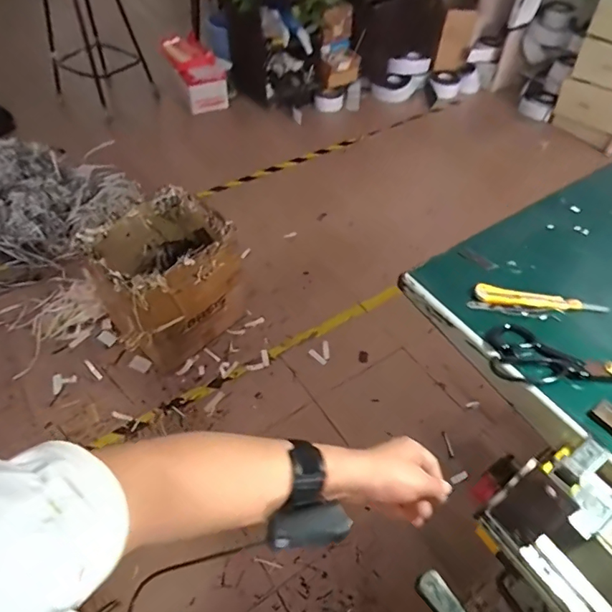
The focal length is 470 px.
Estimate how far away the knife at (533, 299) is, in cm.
61.1
